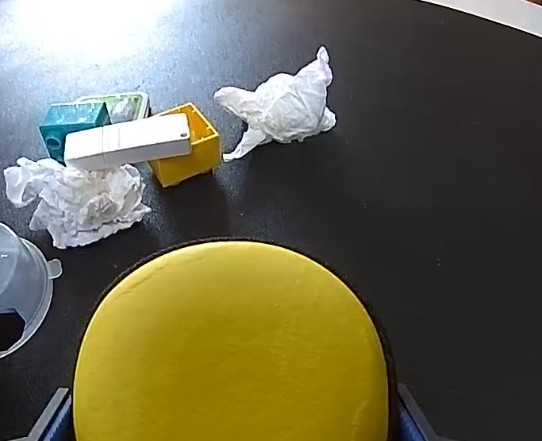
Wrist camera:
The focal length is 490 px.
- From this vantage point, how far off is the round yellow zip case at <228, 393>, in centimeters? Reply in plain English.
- The estimated depth of the round yellow zip case at <228, 393> from the camera is 9.3 centimeters.
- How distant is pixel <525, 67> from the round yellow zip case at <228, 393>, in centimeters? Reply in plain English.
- A string stretched from the round yellow zip case at <228, 393> to pixel <525, 67> would measure 35.2 centimeters.
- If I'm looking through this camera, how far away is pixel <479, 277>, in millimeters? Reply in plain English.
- The range from the camera to pixel <479, 277> is 203 millimeters.
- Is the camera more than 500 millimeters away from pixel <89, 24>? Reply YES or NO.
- NO
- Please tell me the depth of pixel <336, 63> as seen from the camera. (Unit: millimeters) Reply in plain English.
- Seen from the camera, pixel <336, 63> lies at a depth of 312 millimeters.
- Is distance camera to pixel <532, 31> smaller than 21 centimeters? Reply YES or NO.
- NO
